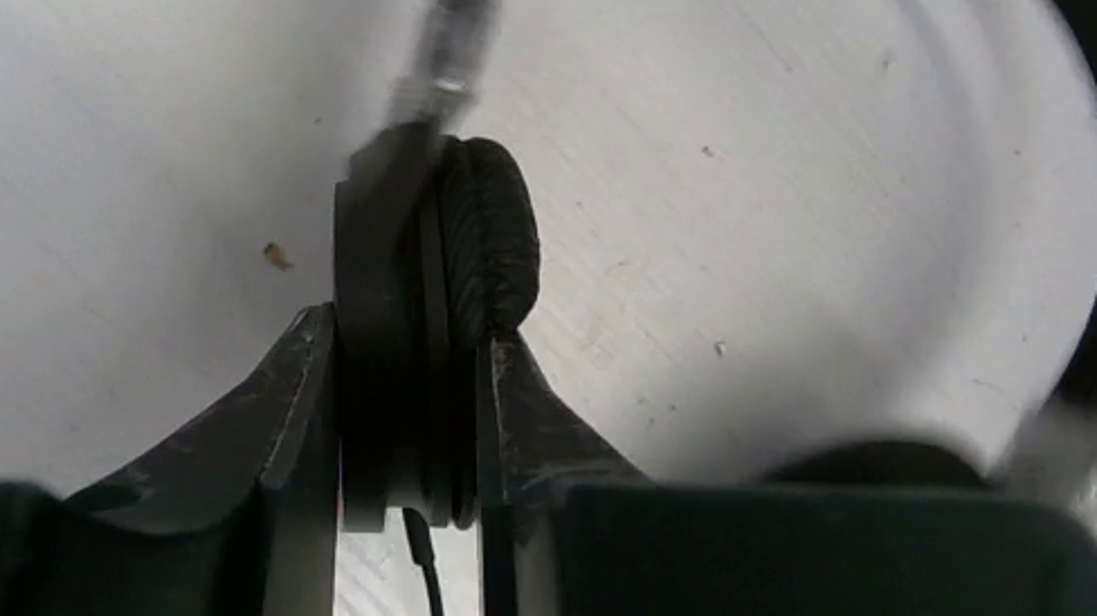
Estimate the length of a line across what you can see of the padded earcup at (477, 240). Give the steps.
Actual size ≈ 1.5 cm
Edge pixels: (444, 244), (536, 234)
Apparent size = √((536 − 444)² + (244 − 234)²) = 93 px
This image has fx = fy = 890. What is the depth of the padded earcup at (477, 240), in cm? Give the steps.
Depth = focal length × actual size ÷ apparent size = 890 × 1.5 ÷ 93 = 14.4 cm
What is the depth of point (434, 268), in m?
0.138
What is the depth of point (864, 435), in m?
0.223
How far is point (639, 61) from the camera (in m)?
0.204
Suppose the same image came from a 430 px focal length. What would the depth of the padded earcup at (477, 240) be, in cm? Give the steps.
Depth = focal length × actual size ÷ apparent size = 430 × 1.5 ÷ 93 = 6.9 cm
